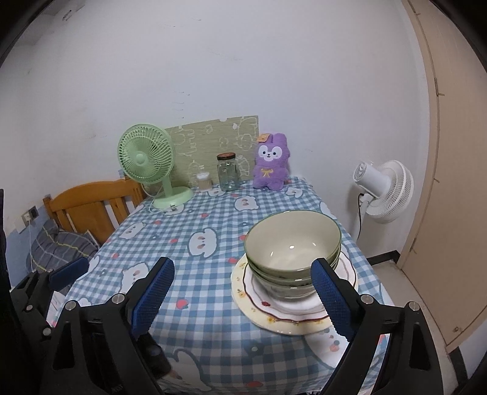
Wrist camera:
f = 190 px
> To reach the white fan at x=388, y=185 from the image centre, should the gripper move away from or towards the image's right edge?
Towards
> Seen from the camera, does reaching the purple plush from its left put the hand between the green fan at x=146, y=150 and the purple plush?
Yes
> Seen from behind a backlit sign showing this photo, does the purple plush appear to the right or left of the green fan at x=146, y=150?
Left
> Is a right pan the correct fix for the white fan at x=388, y=185 being off-centre?
Yes
